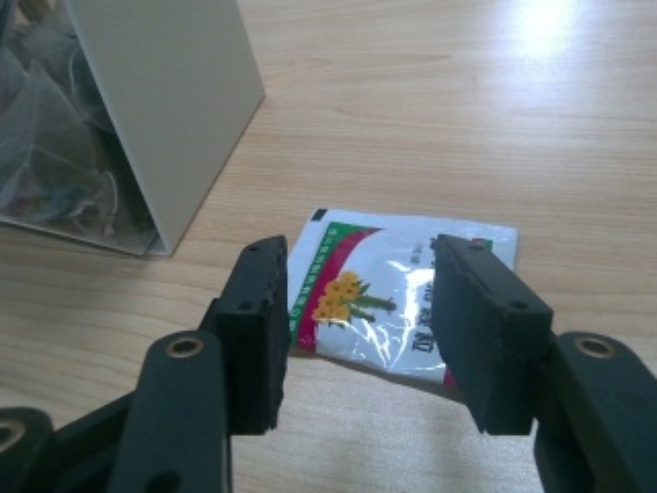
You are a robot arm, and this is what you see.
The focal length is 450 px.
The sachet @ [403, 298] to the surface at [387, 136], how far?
4.0 inches

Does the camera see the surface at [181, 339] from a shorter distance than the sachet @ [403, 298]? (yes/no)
yes

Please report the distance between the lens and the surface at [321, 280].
6.5 inches

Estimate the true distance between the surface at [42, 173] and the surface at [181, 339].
4.4 inches

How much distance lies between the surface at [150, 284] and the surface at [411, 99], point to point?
6.4 inches

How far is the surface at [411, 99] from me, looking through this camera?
9.5 inches

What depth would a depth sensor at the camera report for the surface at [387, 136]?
8.8 inches

